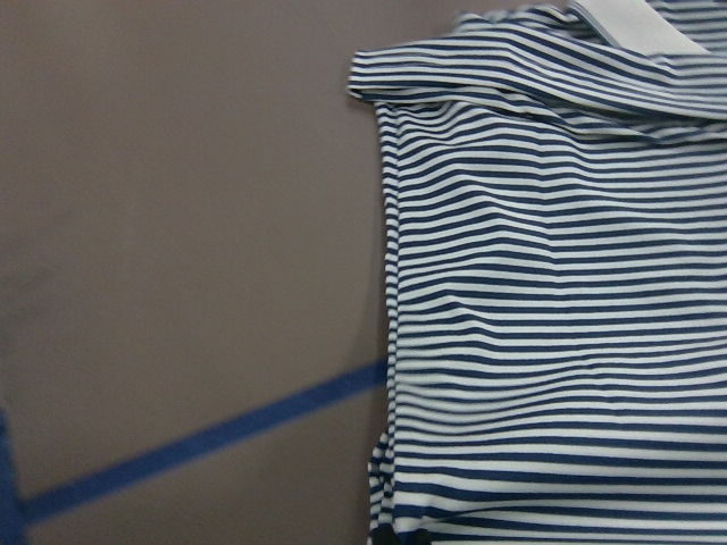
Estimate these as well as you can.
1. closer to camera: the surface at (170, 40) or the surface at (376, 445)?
The surface at (376, 445)
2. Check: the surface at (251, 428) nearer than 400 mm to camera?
Yes
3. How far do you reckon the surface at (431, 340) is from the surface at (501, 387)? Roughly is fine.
Approximately 36 mm
